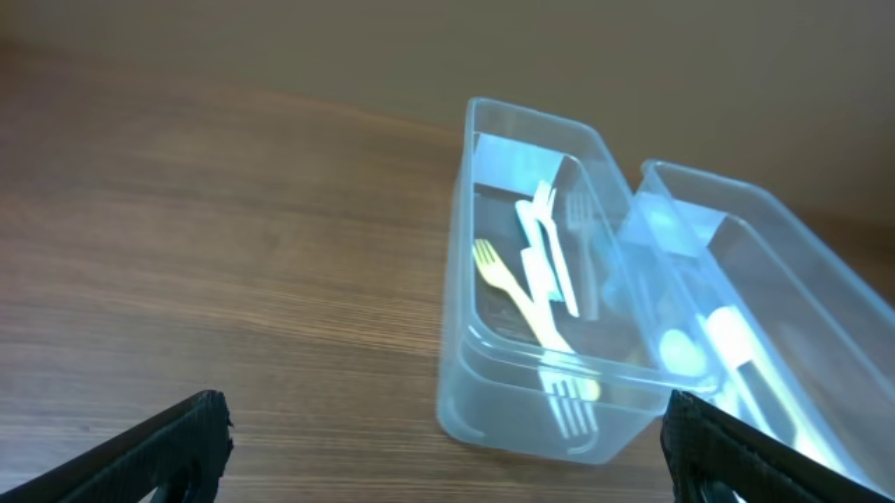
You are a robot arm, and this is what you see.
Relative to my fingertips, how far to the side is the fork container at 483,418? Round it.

Right: 0.02 meters.

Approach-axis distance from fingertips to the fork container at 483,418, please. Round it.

0.11 meters.

